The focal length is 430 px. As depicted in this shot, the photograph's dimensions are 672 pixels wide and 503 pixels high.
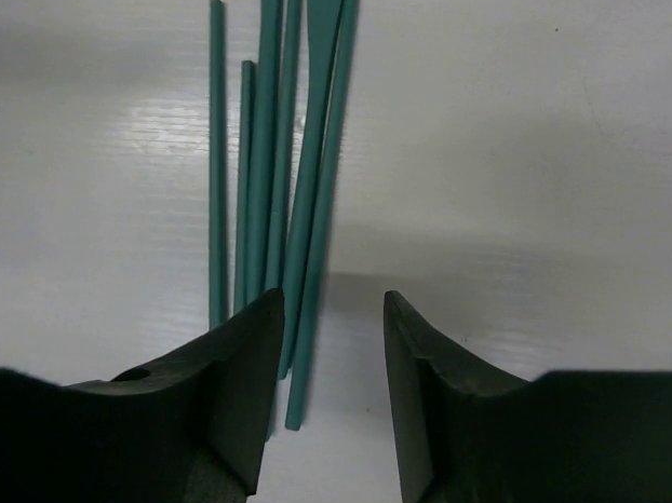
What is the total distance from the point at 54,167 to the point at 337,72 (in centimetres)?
12.6

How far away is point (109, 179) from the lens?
0.18m

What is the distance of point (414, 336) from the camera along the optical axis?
98 millimetres

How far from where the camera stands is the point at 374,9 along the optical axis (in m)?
0.15

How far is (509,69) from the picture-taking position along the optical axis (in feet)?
0.49

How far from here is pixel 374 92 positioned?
15.8 cm

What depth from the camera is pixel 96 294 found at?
0.624 feet

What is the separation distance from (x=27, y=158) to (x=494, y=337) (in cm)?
20.9

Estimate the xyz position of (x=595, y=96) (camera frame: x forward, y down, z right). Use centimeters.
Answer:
(14.8, -5.6, 9.4)

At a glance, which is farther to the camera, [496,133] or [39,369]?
[39,369]

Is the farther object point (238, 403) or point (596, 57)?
point (596, 57)

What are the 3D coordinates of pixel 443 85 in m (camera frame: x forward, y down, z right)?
(0.154, -0.061, 0.040)

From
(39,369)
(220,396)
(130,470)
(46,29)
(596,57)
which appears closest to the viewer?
(130,470)

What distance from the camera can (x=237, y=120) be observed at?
166 millimetres

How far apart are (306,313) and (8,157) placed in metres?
0.14

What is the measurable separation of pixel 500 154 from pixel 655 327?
92mm

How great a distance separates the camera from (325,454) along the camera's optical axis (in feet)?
0.63

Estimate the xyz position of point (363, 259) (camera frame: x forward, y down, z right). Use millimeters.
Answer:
(171, 3, 11)

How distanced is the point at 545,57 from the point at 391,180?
2.75 inches

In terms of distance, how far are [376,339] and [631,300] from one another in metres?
0.10

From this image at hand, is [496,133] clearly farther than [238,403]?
Yes

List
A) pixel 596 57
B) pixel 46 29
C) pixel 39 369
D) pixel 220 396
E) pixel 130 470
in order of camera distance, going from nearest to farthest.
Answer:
pixel 130 470, pixel 220 396, pixel 596 57, pixel 46 29, pixel 39 369

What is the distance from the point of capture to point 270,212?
17.3 cm
